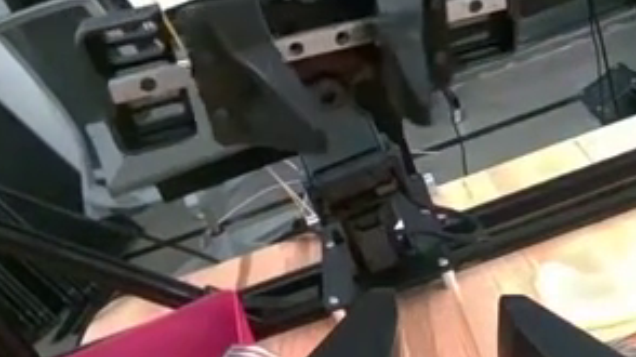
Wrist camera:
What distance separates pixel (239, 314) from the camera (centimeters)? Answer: 61.6 cm.
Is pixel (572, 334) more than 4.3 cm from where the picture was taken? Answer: Yes.
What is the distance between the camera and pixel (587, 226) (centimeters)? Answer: 62.1 cm.
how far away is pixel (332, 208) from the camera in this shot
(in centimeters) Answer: 63.9 cm.
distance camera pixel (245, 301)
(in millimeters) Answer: 710 mm.
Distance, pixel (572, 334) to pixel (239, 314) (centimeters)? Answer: 54.9 cm.
